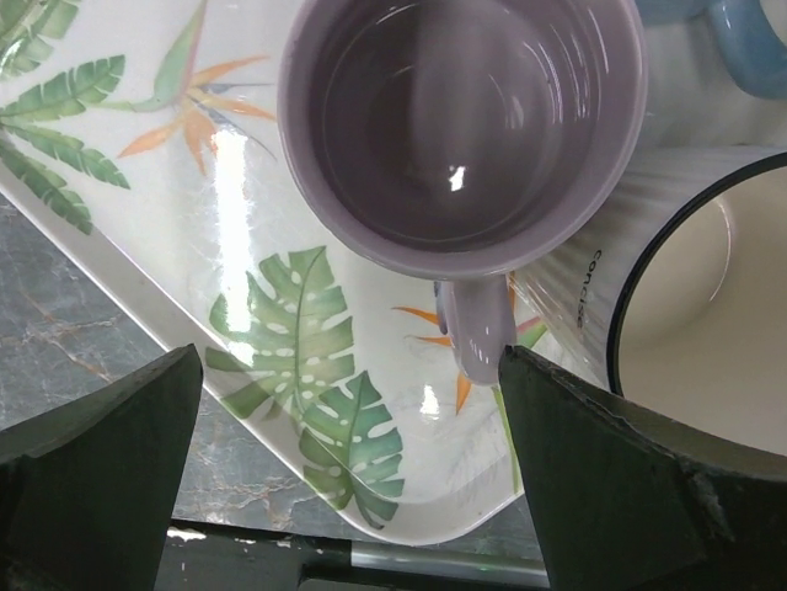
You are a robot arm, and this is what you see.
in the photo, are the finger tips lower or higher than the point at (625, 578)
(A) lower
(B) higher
B
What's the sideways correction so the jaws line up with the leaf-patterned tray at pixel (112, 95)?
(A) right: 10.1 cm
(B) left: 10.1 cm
B
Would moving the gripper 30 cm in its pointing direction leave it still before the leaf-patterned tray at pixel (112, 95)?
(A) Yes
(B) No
B
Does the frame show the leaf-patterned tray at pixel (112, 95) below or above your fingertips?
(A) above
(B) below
A
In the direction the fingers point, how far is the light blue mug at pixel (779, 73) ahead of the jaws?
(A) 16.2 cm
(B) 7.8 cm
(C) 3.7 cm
B
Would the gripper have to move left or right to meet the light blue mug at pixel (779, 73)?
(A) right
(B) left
A
